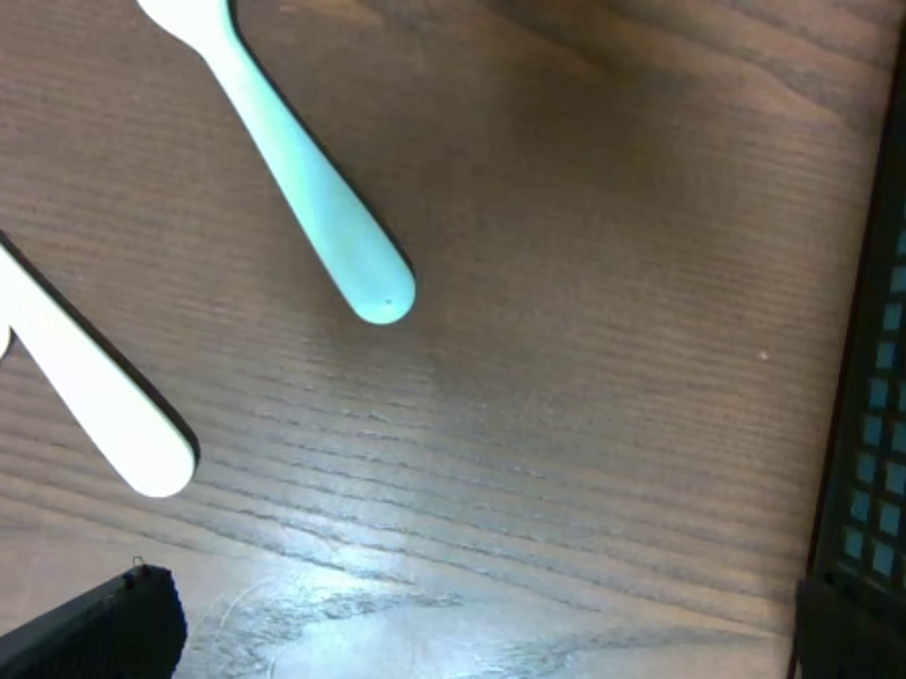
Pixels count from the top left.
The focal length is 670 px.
How far left or right should I steer the arm to line up with the pale blue handle at 365,264?
[A] left 0.04 m [B] right 0.04 m
Answer: A
How far must I push the gripper forward so the fingertips line up with the pale blue handle at 365,264?
[A] 0.09 m [B] 0.14 m
Answer: B
